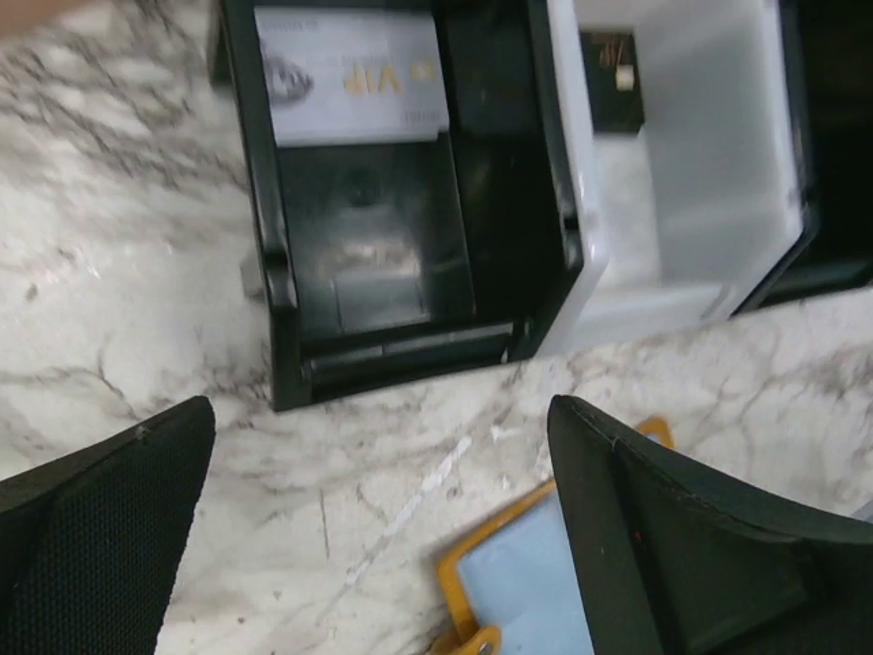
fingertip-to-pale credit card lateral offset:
18 mm to the left
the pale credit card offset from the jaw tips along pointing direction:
186 mm
